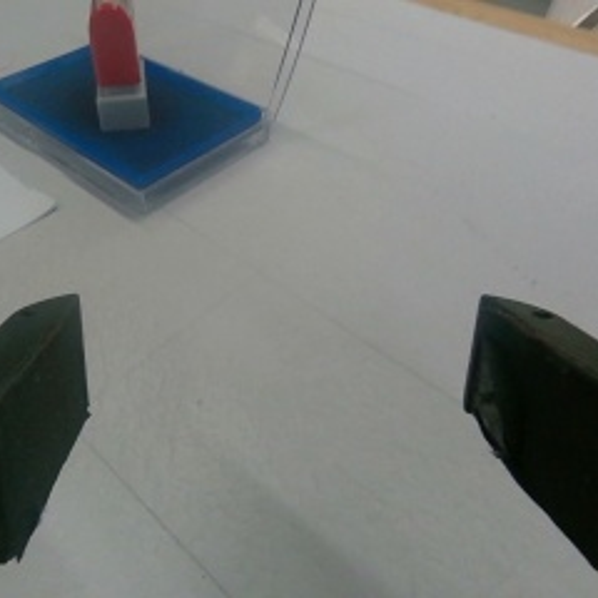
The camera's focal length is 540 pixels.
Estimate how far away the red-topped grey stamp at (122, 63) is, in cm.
24.8
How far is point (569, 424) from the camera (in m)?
0.075
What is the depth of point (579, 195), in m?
0.252
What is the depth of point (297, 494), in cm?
15.7
